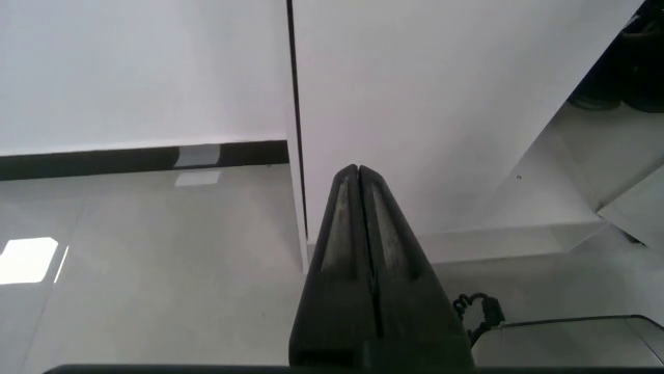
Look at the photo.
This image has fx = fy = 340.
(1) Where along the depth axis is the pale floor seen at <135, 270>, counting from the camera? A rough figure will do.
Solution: 51 cm
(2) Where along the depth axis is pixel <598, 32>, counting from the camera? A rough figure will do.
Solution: 22 cm
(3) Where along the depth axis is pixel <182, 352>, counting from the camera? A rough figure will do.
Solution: 45 cm
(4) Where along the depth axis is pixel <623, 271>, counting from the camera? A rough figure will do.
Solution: 55 cm
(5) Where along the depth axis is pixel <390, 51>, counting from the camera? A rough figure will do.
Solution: 22 cm
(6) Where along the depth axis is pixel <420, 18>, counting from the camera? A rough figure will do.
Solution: 20 cm
